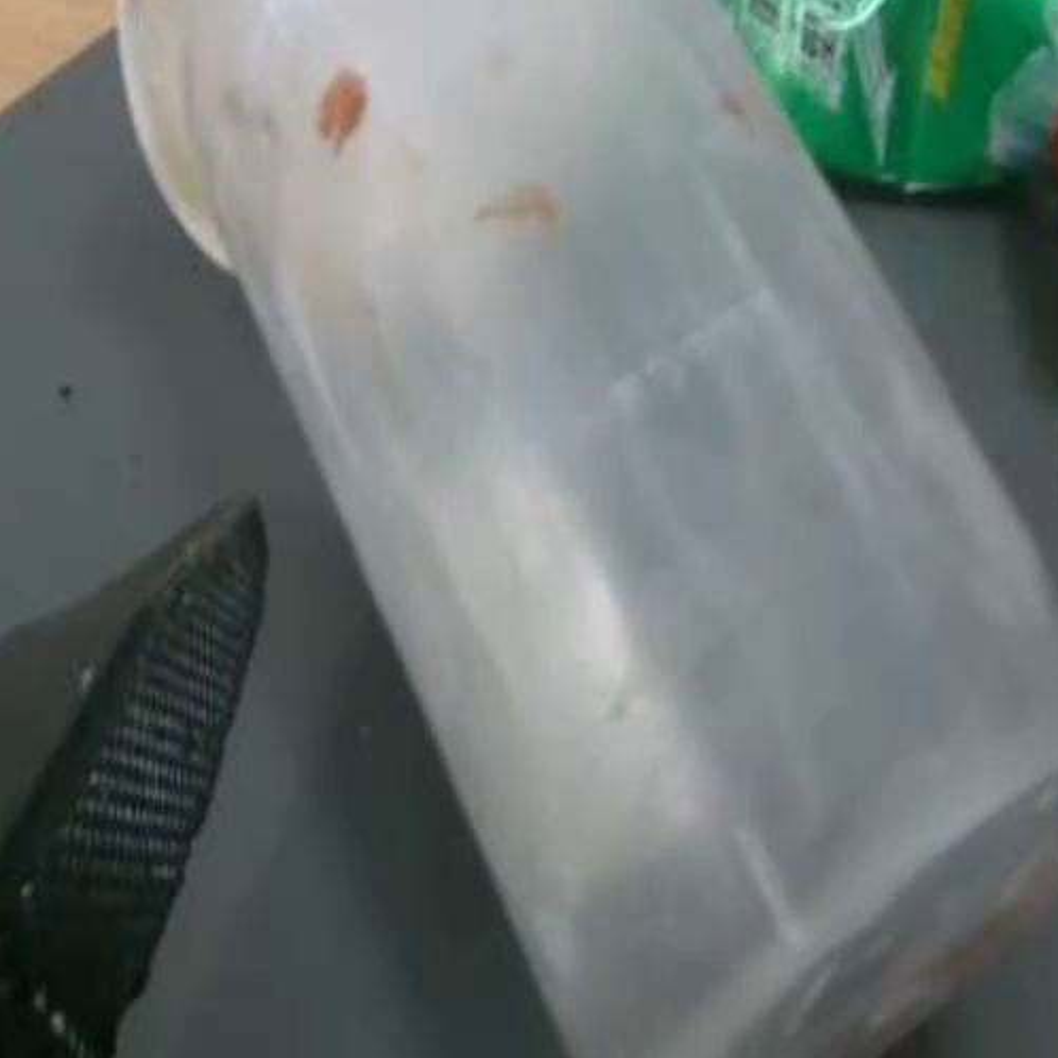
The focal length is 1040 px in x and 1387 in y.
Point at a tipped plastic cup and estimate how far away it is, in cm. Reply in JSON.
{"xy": [576, 447], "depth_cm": 9.4}
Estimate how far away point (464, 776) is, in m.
0.11
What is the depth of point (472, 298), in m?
0.10
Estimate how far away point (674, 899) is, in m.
0.08
